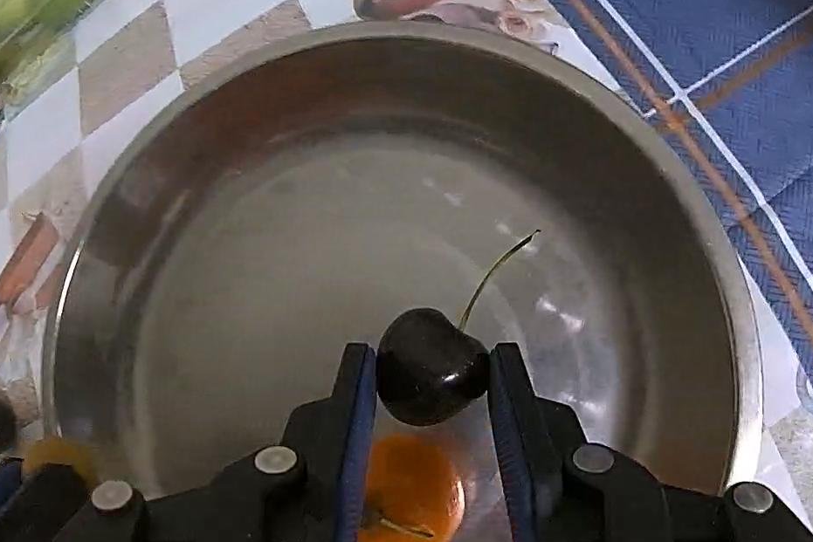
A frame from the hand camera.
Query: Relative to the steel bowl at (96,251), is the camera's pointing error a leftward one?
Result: No.
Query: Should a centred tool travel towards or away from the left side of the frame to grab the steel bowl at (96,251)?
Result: Towards.
